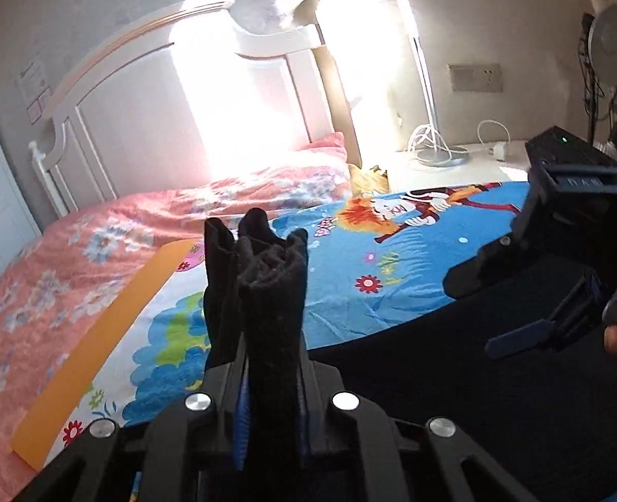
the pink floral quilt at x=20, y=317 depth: 58.4 cm
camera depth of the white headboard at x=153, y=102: 91.4 cm
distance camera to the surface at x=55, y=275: 71.7 cm
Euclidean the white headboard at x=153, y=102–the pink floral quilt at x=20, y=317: 81.9 cm
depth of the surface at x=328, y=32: 73.5 cm
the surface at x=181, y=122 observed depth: 94.4 cm
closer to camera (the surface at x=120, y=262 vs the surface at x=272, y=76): the surface at x=120, y=262
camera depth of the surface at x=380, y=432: 6.4 cm
